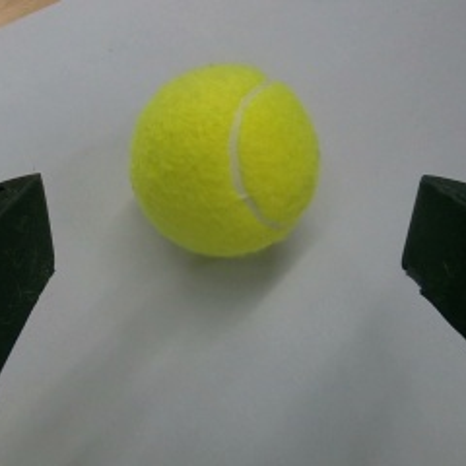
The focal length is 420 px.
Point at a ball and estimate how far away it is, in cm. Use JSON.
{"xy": [226, 162], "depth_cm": 12.0}
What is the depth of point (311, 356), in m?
0.152
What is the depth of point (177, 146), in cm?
12.3
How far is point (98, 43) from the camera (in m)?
0.221
